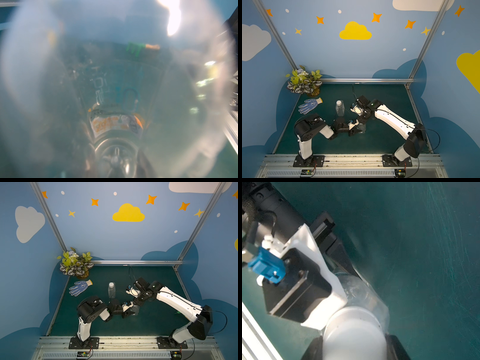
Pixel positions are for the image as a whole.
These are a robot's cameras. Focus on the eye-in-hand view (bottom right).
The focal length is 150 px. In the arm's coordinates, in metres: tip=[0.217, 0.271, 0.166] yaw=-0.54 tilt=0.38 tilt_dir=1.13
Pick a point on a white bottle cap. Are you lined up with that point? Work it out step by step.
White bottle cap: at (355, 357)
Spot straight below the gripper: (350, 346)
Offset right in the picture ≈ 0.004 m
Offset up in the picture ≈ 0.000 m
Picture right, in the arm's axes = (cos(yaw), sin(yaw)) = (cos(-0.54), sin(-0.54)) = (0.858, -0.514)
Picture up, in the arm's axes = (-sin(yaw), cos(yaw)) = (0.514, 0.858)
Move = offset right · picture right + offset up · picture up = 0.004 · (0.858, -0.514) + 0.000 · (0.514, 0.858) = (0.003, -0.002) m
New position = tip + move = (0.217, 0.271) + (0.003, -0.002) = (0.220, 0.269) m
Distance to move = √(0.003² + (-0.002)²) = 0.004 m
Lined up (within 0.02 m)? 0.004 < 0.02, so yes
